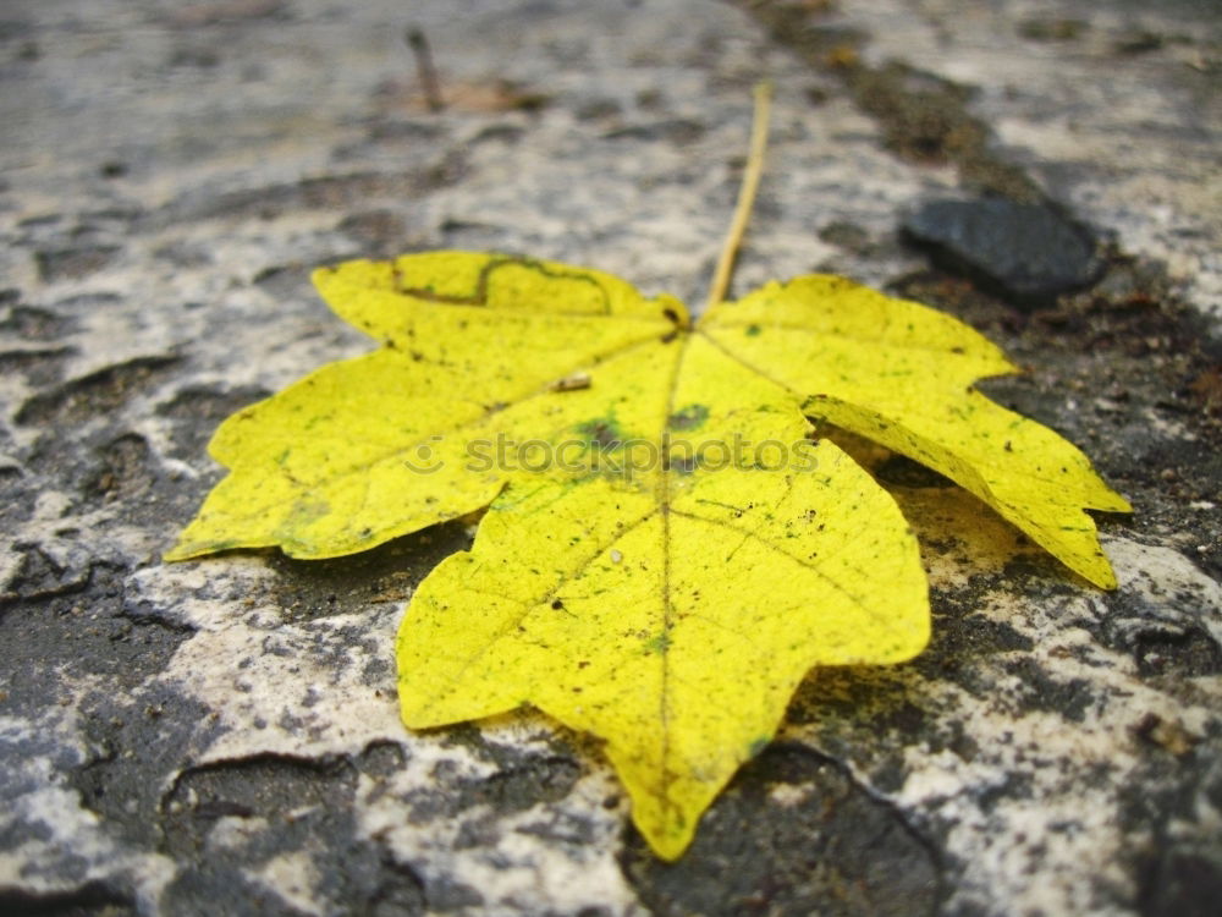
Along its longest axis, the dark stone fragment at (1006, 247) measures 19 millimetres.
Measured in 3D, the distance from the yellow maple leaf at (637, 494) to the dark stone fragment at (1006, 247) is 54 millimetres.
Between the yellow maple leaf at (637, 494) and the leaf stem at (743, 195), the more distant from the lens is the leaf stem.
